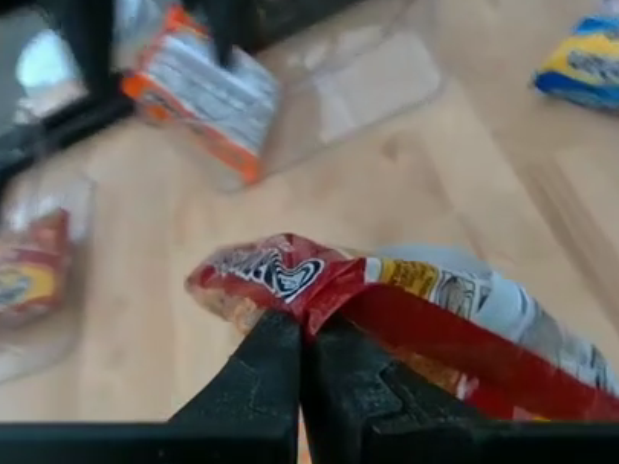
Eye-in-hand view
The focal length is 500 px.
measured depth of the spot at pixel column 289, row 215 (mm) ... 413
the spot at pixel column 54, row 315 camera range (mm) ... 423
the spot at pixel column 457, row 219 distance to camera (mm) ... 357
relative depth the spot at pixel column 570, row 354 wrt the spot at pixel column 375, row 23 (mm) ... -387
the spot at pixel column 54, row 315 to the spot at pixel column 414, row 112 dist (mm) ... 362
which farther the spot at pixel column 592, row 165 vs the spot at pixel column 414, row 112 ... spot at pixel column 414, row 112
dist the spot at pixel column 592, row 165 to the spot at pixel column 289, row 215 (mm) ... 216
